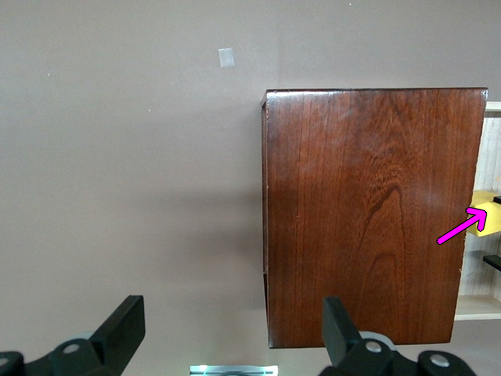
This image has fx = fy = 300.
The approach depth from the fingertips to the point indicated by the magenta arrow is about 0.261 meters.
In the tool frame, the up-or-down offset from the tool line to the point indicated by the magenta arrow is 0.008 meters up.
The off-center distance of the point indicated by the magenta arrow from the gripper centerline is 0.334 meters to the right.
